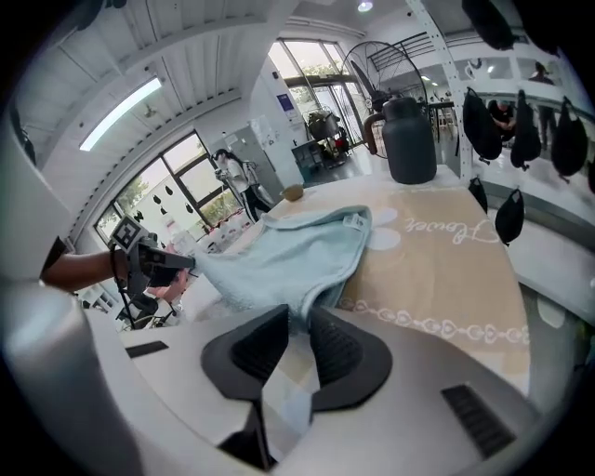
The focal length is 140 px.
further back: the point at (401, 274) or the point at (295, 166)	The point at (295, 166).
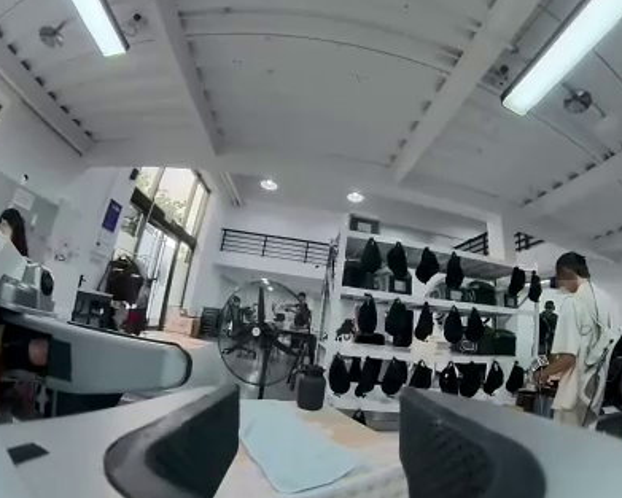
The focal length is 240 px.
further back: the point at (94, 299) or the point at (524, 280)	The point at (94, 299).
